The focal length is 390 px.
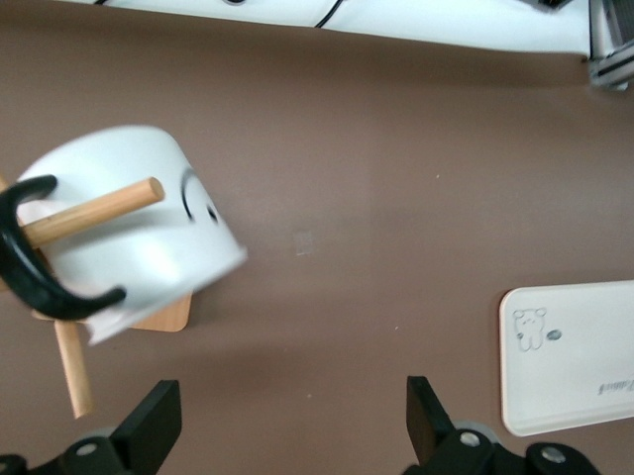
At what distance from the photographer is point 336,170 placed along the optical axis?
50.9 cm

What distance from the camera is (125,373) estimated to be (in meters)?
0.44

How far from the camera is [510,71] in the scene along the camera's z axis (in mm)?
581

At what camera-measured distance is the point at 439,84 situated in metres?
0.55

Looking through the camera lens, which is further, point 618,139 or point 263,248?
point 618,139

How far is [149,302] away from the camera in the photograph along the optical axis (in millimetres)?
179

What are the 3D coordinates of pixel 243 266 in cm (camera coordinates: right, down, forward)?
(-9.5, 3.1, 47.6)

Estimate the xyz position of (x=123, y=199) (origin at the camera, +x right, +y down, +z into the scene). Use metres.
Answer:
(-0.073, -0.016, 0.142)

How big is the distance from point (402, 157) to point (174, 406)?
0.46 metres

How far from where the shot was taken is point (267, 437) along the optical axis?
0.48 m

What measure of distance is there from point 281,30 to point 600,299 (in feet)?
2.09

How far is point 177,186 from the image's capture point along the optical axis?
0.20m

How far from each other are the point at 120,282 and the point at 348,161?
38.4 centimetres

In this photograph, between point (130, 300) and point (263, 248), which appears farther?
point (263, 248)

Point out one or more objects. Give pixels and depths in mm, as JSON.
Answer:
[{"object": "cream tray", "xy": [575, 356], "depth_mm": 601}]

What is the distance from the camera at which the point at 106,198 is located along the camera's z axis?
143 millimetres

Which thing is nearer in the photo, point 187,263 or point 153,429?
point 153,429

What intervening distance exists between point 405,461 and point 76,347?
46.5 centimetres
